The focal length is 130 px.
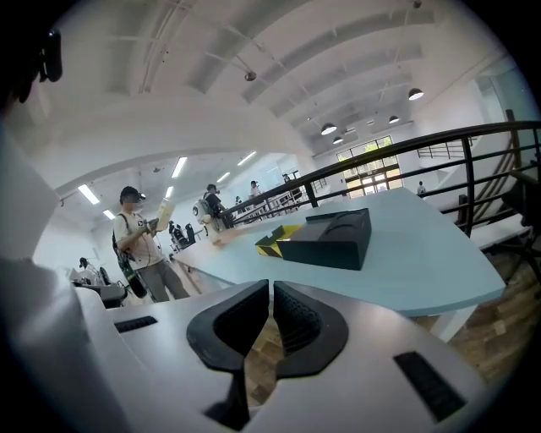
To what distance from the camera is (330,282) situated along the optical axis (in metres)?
0.277

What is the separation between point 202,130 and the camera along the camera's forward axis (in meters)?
1.823

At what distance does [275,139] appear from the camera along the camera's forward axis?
366.3 cm

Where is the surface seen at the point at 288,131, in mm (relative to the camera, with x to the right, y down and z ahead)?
(713, -3425, 4526)

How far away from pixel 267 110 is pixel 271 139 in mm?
1269

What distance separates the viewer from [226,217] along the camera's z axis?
6.303 feet

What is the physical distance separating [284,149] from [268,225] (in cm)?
378.7

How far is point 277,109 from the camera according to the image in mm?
3685

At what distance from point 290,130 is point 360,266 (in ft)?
19.088

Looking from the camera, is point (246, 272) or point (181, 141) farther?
point (181, 141)

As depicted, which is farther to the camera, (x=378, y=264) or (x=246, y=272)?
(x=246, y=272)

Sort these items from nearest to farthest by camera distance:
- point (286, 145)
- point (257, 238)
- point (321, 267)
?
point (321, 267) → point (257, 238) → point (286, 145)

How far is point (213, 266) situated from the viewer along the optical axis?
674mm

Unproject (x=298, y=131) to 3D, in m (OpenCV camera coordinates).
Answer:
(1.277, -3.912, 5.128)

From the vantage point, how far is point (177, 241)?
3.386 m

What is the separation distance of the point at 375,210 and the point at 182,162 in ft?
13.329

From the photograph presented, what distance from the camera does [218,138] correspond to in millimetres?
2077
